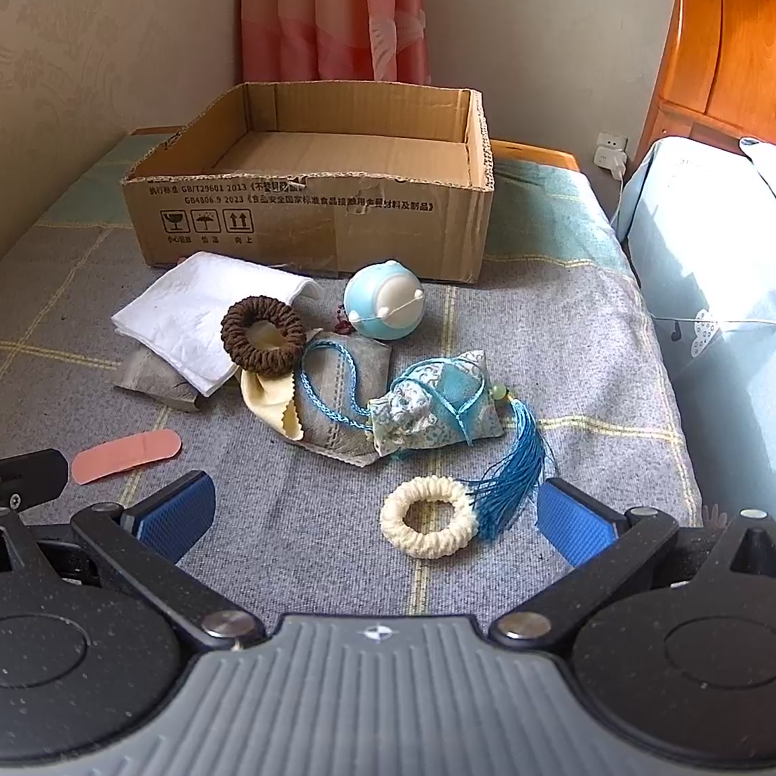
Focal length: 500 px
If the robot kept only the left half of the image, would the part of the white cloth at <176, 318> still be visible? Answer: Yes.
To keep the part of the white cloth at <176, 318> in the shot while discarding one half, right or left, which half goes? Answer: Right.
